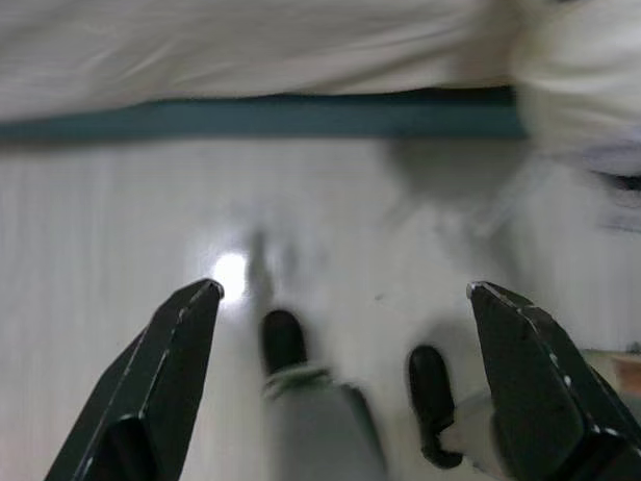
The scene depth at the floor @ (x=108, y=230) is sixty-five centimetres.
In this image, the depth of the spot at pixel (x=487, y=273) is roughly seventy-two centimetres.
The range from the camera to the spot at pixel (x=263, y=10) is thirty-two centimetres.
The distance from the camera to the spot at pixel (x=310, y=306) is sixty-eight centimetres.
The camera's distance to the spot at pixel (x=366, y=315) comes out to sixty-nine centimetres.
Of the two, the spot at pixel (x=88, y=15) and the spot at pixel (x=132, y=404), the farther is the spot at pixel (x=88, y=15).
In camera coordinates, the spot at pixel (x=530, y=335) has a depth of eight centimetres.
